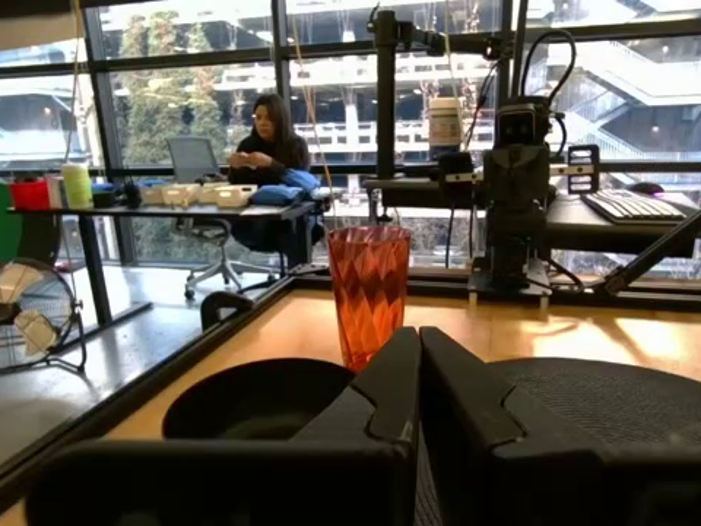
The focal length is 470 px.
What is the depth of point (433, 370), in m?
0.083
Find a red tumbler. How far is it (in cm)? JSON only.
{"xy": [368, 249], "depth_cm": 48.0}
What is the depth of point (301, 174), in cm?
252.1
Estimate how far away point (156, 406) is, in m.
0.478
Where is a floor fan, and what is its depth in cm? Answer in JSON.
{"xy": [2, 323], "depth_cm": 230.3}
